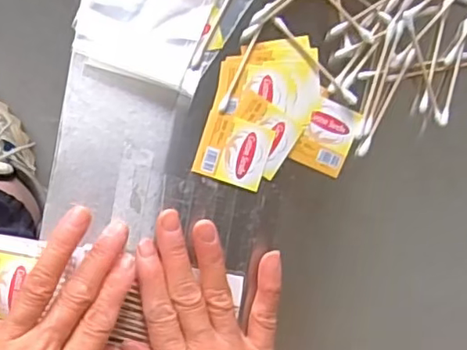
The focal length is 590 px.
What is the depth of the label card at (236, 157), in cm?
36.0
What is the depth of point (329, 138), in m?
0.364
